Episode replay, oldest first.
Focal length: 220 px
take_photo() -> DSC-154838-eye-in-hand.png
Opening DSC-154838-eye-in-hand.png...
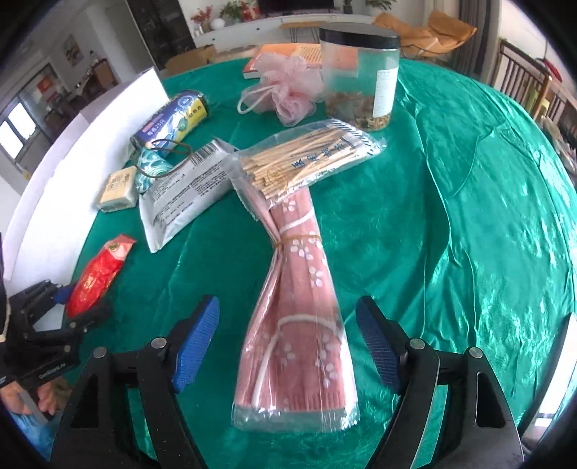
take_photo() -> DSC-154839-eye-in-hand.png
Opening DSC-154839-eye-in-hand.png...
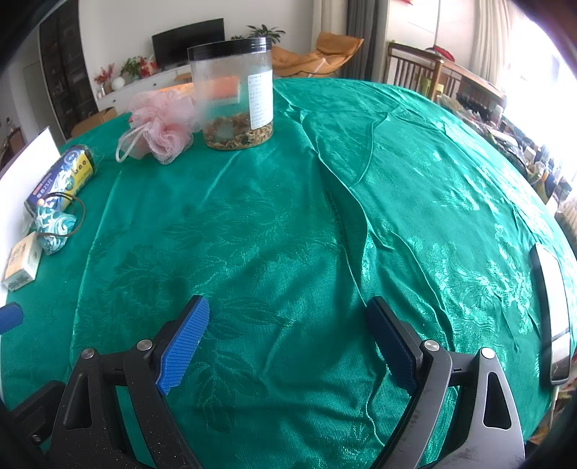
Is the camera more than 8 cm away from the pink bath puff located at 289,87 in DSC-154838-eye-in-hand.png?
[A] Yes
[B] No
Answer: A
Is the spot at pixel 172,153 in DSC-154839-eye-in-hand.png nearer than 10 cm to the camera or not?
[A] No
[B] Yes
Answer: A
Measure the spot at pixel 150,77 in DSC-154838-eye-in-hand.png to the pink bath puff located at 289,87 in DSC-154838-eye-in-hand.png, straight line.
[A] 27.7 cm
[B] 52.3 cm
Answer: A
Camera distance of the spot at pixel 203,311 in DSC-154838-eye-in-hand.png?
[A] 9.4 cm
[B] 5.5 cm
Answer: A
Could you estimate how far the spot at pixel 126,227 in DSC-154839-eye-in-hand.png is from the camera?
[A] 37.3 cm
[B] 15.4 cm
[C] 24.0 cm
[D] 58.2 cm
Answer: B
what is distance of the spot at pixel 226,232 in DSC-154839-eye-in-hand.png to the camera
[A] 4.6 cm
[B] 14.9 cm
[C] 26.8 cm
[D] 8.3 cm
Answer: B
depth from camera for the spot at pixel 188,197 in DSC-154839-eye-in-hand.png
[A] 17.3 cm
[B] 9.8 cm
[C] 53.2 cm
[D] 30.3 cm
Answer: A
